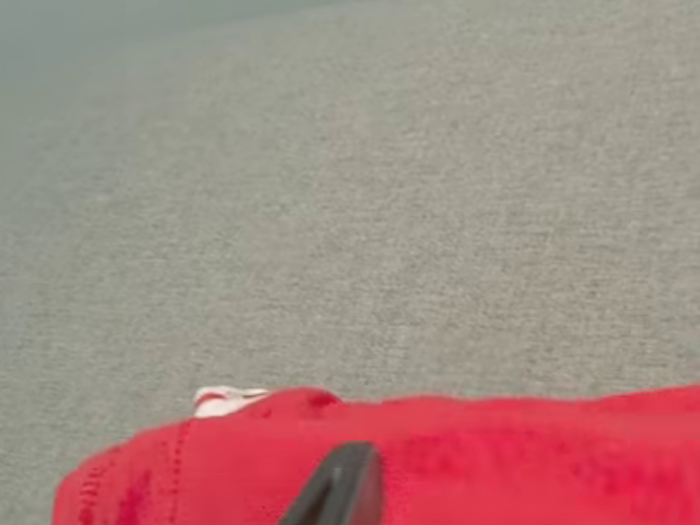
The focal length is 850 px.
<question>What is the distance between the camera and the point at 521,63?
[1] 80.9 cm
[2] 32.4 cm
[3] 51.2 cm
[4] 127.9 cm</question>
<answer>2</answer>
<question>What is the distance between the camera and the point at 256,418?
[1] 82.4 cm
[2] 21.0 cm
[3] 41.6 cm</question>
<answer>2</answer>
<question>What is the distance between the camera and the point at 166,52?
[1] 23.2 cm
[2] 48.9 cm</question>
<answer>2</answer>
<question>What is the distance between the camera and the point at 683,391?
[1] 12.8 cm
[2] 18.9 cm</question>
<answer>2</answer>
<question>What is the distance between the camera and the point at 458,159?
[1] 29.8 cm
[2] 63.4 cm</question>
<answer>1</answer>
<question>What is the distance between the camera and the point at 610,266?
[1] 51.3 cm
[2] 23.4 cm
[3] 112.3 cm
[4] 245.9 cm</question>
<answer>2</answer>
